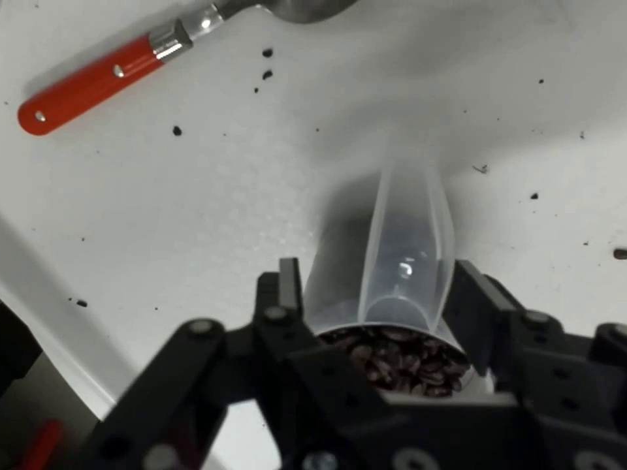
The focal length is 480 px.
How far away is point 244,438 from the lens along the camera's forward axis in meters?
0.38

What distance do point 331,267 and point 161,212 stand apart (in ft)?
0.34

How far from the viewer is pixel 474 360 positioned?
5.69 inches

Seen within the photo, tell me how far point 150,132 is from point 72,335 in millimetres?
165

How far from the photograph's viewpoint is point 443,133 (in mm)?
217

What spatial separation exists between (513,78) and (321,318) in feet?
0.41

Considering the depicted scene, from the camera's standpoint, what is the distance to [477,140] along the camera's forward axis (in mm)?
217

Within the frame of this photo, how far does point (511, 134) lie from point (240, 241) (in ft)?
0.47

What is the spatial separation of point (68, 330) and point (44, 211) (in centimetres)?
8.8

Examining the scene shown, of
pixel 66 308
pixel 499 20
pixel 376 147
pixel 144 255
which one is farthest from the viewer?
pixel 66 308

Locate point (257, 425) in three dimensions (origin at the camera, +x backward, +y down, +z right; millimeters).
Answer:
(-370, 148, -44)

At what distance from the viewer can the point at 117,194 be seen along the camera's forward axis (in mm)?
255

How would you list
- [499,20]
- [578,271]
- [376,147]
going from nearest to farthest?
1. [499,20]
2. [376,147]
3. [578,271]

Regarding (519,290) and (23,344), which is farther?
(23,344)

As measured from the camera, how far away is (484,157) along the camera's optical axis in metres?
0.22

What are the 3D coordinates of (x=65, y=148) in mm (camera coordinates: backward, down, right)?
(-242, -45, -129)

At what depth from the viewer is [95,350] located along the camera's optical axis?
1.063 ft

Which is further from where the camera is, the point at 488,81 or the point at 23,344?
the point at 23,344

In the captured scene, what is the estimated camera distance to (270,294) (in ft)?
0.47

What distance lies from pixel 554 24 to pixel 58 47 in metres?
0.21

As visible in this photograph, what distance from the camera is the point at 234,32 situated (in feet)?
0.66

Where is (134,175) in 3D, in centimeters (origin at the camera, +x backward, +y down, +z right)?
(-24.7, -3.1, -9.4)

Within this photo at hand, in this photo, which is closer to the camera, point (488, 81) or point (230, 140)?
point (488, 81)
